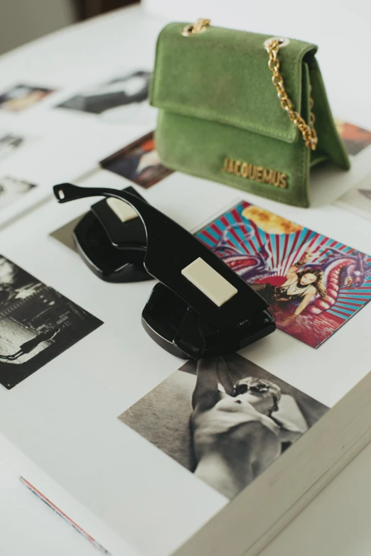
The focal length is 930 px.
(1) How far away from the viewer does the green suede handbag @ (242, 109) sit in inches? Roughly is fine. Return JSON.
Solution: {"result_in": 27}
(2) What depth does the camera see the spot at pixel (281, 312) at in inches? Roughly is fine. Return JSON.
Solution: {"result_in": 24}
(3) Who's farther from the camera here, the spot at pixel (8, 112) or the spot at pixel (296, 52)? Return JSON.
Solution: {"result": "spot at pixel (8, 112)"}
